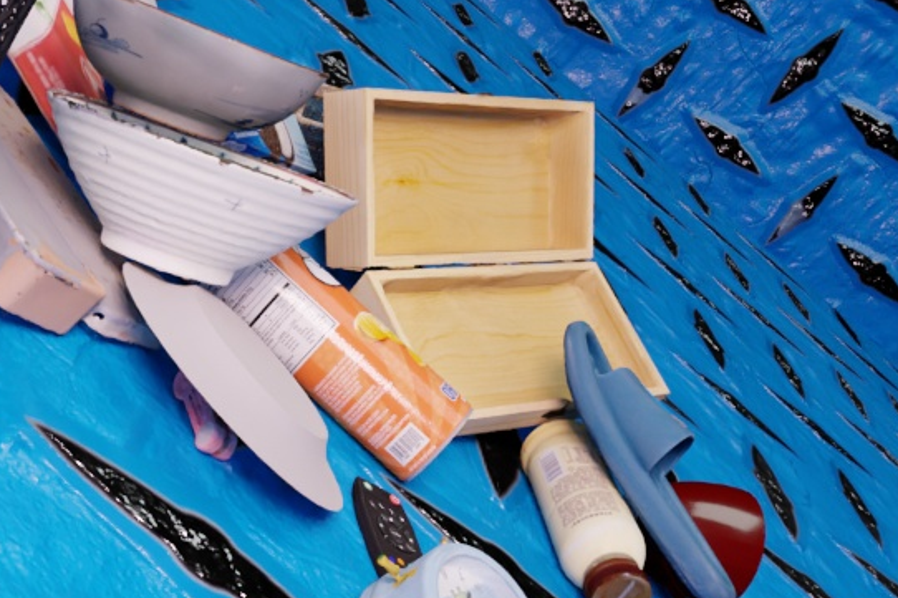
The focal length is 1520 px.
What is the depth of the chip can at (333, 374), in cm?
92.0
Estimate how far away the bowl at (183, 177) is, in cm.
82.5
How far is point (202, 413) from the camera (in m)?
0.784
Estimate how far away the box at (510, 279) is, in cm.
110.1
